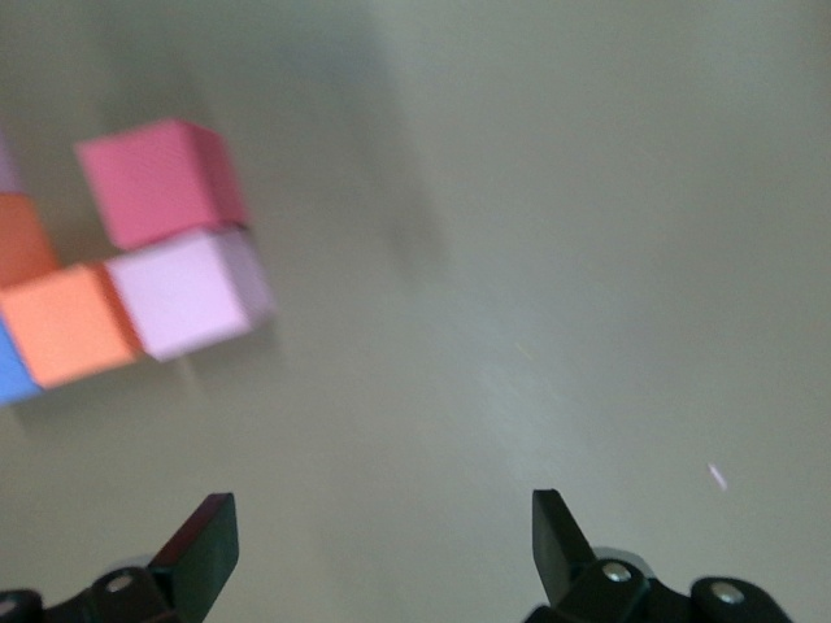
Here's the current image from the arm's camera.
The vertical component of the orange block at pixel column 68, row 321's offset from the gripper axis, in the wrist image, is 40 millimeters up.
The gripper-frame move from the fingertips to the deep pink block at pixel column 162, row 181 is 134 millimeters left, 121 millimeters up and 138 millimeters forward.
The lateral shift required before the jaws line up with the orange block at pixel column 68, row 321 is 195 millimeters left.
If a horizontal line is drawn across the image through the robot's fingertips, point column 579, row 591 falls below it.
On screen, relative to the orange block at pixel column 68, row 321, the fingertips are lower.
